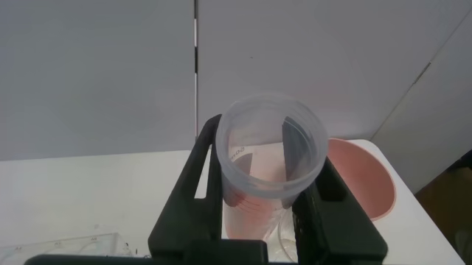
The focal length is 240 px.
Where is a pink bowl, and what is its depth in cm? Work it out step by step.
Pixel: (363, 172)
Opposite edges: (340, 139), (389, 211)
Span in the image = √((389 − 340)² + (211 − 139)²) = 87 px
Real span ≈ 13.5 cm
Depth = focal length × real span ÷ span in the image = 240 × 13.5 ÷ 87 = 37.2 cm
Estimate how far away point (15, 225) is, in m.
0.34
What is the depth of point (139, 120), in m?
0.39
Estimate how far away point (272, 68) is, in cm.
36.2
